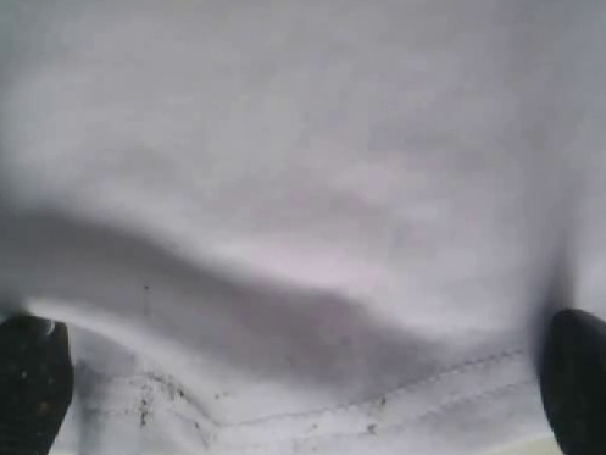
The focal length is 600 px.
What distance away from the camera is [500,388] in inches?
4.90

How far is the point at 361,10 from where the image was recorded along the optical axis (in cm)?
10.1

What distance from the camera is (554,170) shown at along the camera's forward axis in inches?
4.43

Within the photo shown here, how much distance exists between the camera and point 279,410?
0.403ft

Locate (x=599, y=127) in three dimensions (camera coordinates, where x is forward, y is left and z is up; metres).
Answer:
(0.110, -0.054, 0.018)

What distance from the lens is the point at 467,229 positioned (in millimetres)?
116

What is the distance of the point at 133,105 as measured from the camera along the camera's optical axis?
0.11 metres

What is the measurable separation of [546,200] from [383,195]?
0.03 metres

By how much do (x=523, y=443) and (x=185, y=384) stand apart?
0.239 feet

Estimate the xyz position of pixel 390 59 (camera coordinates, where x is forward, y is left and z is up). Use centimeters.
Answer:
(10.4, -1.6, 3.0)

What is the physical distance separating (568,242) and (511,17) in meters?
0.04

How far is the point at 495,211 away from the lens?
0.12m

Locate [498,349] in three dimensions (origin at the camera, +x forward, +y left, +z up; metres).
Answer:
(0.123, -0.039, -0.024)

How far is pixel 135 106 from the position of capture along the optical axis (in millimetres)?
106

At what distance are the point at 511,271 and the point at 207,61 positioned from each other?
70mm

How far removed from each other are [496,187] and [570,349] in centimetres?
3.2

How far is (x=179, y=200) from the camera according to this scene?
0.364 feet

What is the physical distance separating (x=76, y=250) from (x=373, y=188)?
56mm
